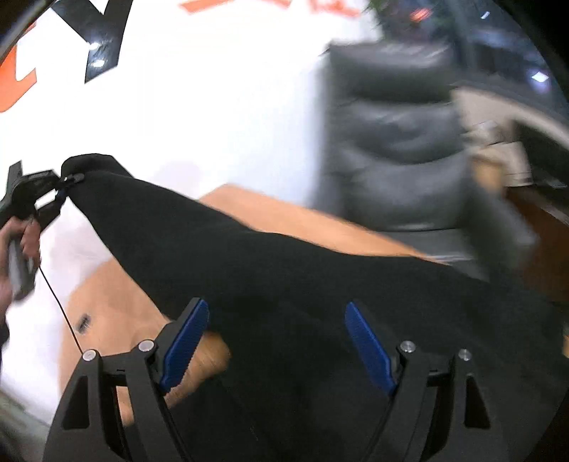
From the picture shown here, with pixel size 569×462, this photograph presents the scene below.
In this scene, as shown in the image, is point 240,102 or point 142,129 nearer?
point 142,129

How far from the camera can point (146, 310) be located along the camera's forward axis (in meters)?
0.374

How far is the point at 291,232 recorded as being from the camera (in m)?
0.427

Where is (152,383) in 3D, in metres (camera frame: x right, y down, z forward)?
(-0.041, 0.046, 0.051)

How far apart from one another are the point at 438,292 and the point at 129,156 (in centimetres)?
66.7

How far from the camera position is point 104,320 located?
38.7 centimetres

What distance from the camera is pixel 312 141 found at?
81.7 centimetres

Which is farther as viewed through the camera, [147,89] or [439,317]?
[147,89]

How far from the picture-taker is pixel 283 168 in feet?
2.513

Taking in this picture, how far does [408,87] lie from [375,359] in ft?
2.579

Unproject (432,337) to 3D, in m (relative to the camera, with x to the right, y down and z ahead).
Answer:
(0.175, 0.111, 0.187)

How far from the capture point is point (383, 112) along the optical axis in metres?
0.577

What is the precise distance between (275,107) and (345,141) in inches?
10.98

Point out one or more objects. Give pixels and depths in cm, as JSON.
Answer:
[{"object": "black jacket", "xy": [320, 302], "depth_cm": 22.5}, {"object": "grey armchair", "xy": [398, 142], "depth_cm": 60.2}, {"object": "bench", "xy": [107, 313], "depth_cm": 40.6}]

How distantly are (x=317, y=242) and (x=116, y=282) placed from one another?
21.28 inches

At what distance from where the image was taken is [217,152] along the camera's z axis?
582 mm

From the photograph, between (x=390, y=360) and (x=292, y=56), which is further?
(x=292, y=56)

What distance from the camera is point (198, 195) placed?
1.935ft
